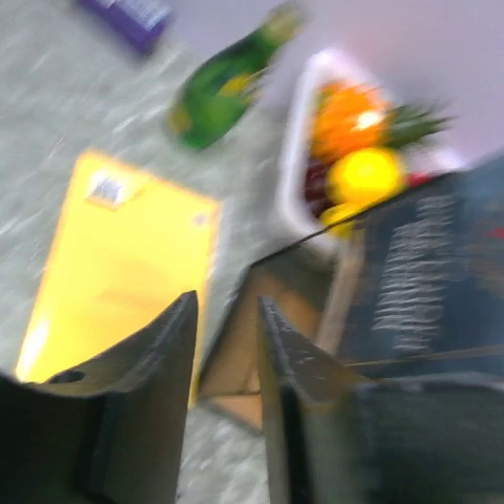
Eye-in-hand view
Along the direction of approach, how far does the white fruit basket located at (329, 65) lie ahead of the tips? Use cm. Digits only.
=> 41.3
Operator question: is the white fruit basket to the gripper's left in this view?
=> no
